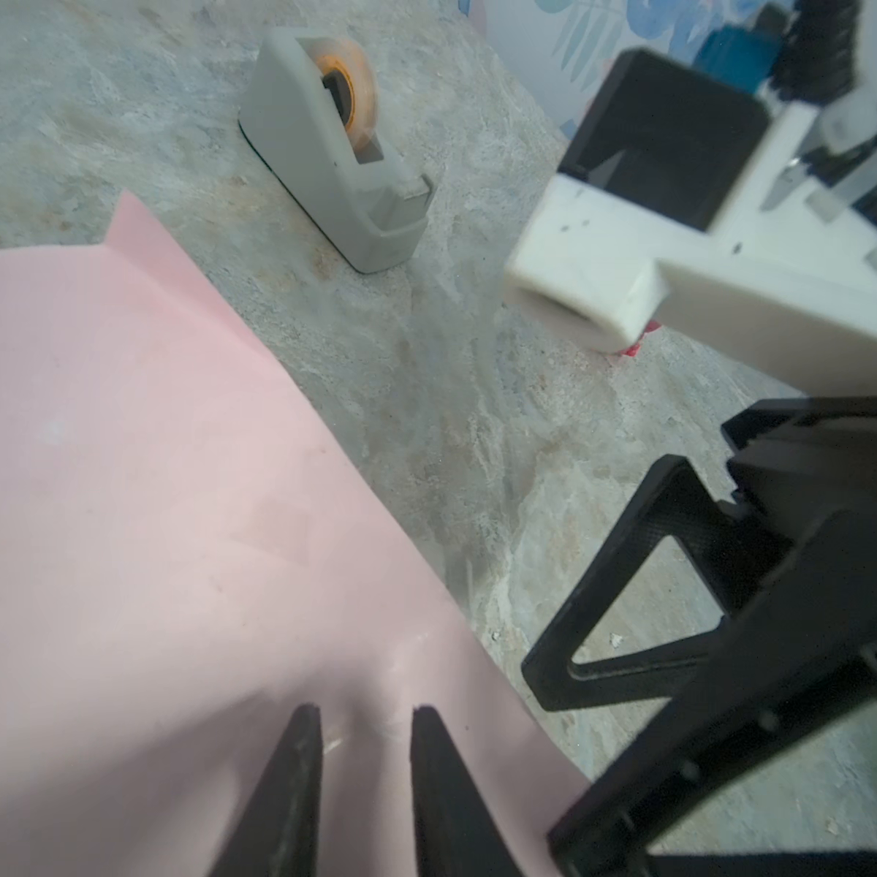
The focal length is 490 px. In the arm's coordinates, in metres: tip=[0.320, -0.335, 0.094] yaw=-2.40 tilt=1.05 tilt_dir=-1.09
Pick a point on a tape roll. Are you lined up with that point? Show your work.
Tape roll: pixel (339, 59)
Spot straight below the gripper: (339, 727)
Gap right in the picture ≈ -0.009 m
Gap up in the picture ≈ 0.275 m
Picture right, in the arm's axes = (cos(yaw), sin(yaw)) = (cos(-2.40), sin(-2.40)) = (-0.737, -0.675)
Picture up, in the arm's axes = (-sin(yaw), cos(yaw)) = (0.675, -0.737)
Move = gap right × picture right + gap up × picture up = -0.009 × (-0.737, -0.675) + 0.275 × (0.675, -0.737) = (0.192, -0.197) m
New position = tip + move = (0.320, -0.335) + (0.192, -0.197) = (0.512, -0.532) m
Length of the move = √(0.192² + (-0.197)²) = 0.275 m
Lined up (within 0.02 m)? 0.275 ≥ 0.02, so no
